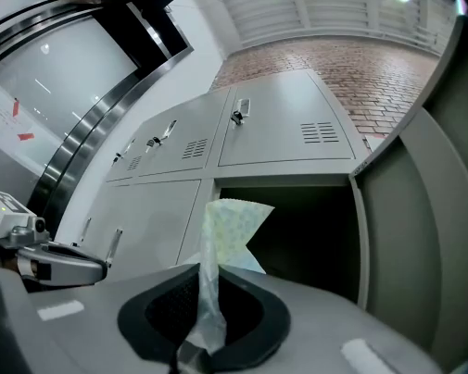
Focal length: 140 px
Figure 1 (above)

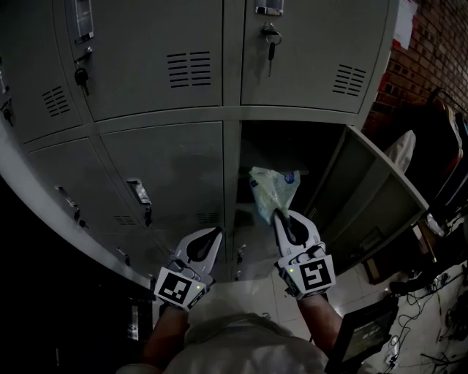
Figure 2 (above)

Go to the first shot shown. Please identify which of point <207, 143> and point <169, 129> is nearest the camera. point <207, 143>
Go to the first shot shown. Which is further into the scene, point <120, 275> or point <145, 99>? point <145, 99>
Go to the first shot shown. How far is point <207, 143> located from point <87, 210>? about 0.625 metres
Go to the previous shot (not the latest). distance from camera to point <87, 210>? about 0.421 metres
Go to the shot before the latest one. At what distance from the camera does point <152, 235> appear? about 0.253 metres
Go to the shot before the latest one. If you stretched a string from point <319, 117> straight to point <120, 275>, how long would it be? about 0.568 metres
